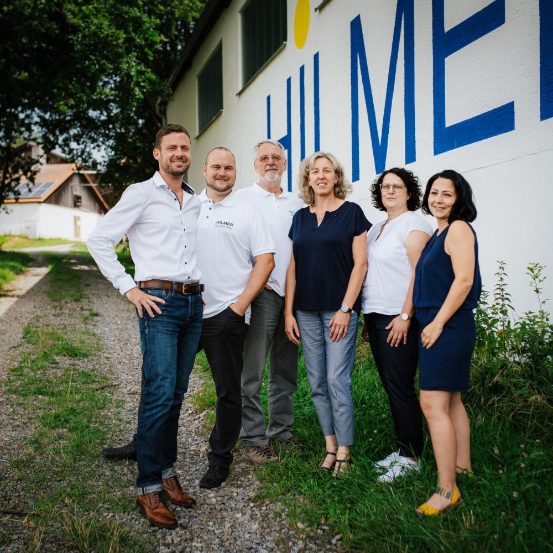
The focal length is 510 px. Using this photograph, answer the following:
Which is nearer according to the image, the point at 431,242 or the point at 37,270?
the point at 431,242

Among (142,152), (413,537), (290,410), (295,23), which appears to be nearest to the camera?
(413,537)

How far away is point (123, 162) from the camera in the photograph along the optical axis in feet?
50.4

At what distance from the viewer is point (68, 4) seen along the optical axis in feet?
37.0

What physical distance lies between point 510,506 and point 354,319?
4.10ft

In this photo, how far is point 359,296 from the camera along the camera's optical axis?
3107 millimetres

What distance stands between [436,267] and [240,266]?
1.20 m

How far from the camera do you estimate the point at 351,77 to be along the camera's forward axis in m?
5.98

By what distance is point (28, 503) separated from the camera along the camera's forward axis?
2.82 metres

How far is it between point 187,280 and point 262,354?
32.3 inches

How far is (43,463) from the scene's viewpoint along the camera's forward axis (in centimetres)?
333

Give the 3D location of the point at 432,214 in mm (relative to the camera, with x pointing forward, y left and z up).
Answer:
(2791, -859, 343)

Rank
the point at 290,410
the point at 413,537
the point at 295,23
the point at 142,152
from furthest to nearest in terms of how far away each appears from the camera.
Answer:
the point at 142,152 > the point at 295,23 > the point at 290,410 > the point at 413,537

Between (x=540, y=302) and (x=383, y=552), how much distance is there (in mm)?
2138

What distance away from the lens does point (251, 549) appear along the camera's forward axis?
2.48m

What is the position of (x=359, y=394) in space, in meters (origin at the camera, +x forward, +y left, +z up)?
(3.93, -0.64, -0.91)

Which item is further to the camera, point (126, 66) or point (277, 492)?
point (126, 66)

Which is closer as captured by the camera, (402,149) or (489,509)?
(489,509)

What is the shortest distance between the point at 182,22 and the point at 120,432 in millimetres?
14049

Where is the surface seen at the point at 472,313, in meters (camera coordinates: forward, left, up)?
(2.50, -0.97, -0.18)

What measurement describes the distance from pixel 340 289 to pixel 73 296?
8496 mm

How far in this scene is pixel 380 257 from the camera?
3002 millimetres

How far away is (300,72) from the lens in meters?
7.45
